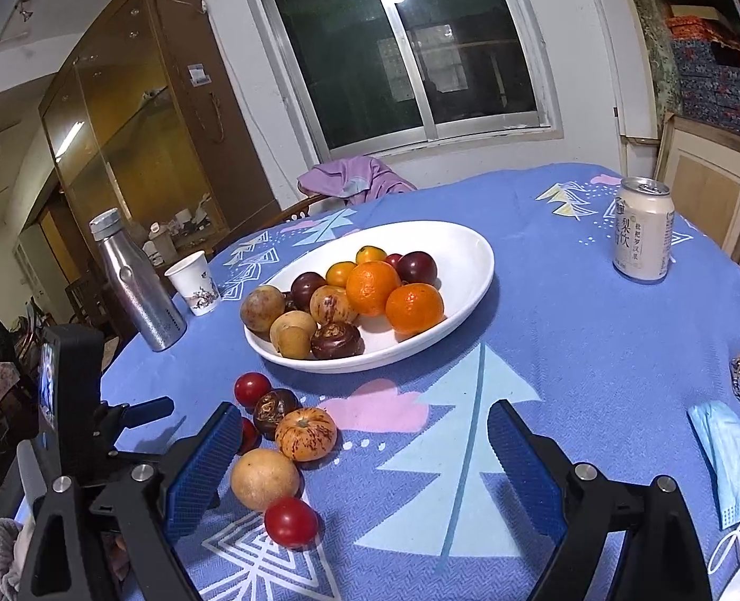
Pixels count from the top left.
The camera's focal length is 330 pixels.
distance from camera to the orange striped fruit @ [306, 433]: 18.7 cm
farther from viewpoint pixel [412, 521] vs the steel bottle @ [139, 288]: The steel bottle @ [139, 288]
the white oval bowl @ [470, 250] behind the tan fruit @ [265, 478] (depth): 15.9 cm
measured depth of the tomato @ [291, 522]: 14.2 cm
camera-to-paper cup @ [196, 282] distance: 43.9 cm
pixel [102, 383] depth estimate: 36.5 cm
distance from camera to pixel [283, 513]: 14.5 cm
